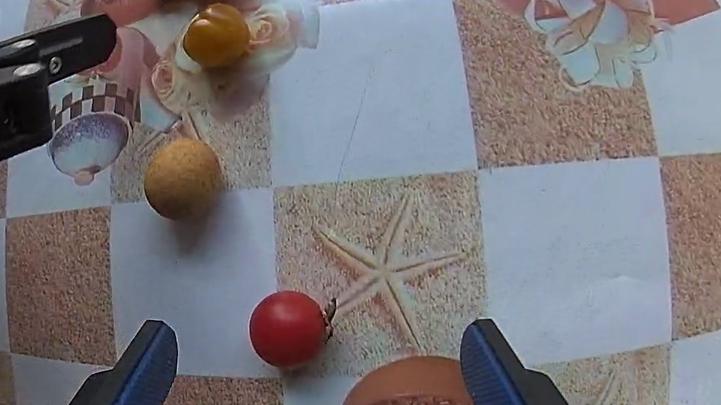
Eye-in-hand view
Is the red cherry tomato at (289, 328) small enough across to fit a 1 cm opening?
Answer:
No.
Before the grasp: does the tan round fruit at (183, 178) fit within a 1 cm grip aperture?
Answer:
No.
